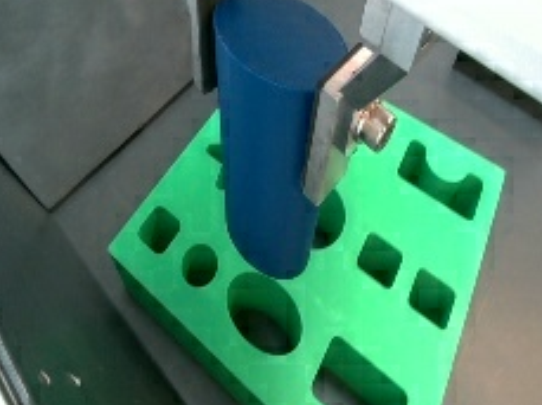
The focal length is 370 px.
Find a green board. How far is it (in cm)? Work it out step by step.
Pixel: (346, 361)
Edges: (119, 232), (463, 329)
Size in pixels = √((463 − 119)² + (329 − 232)²) = 357 px
Physical size ≈ 24.8 cm
Distance = focal length × physical size / size in pixels = 370 × 24.8 / 357 = 25.7 cm
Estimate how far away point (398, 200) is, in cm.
29.1
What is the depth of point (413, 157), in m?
0.330
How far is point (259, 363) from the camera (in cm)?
23.7
